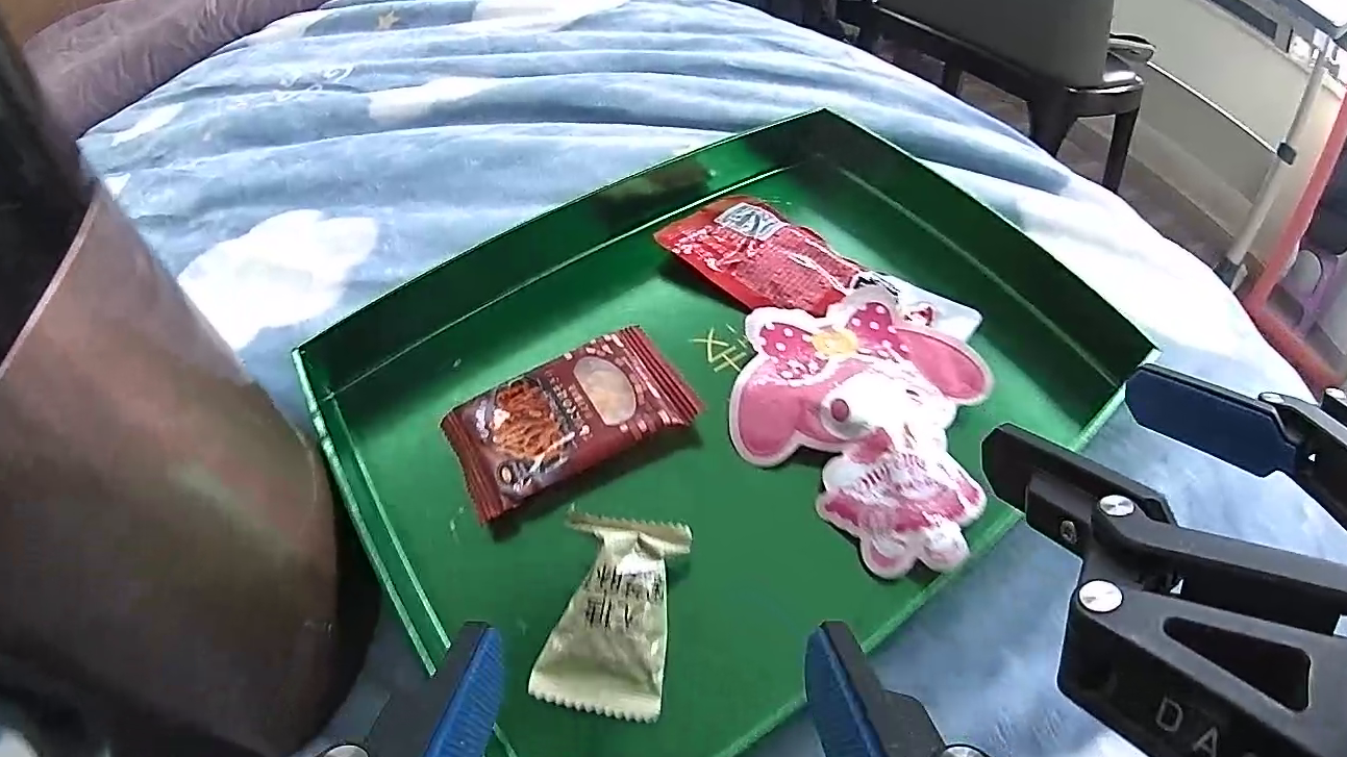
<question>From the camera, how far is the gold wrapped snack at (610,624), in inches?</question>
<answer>7.3 in.</answer>
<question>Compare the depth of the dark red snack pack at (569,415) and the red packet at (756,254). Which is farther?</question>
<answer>The red packet.</answer>
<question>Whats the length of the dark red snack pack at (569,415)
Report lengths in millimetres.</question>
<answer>88 mm.</answer>
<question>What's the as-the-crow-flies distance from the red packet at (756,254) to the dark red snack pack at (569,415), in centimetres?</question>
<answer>11.7 cm.</answer>
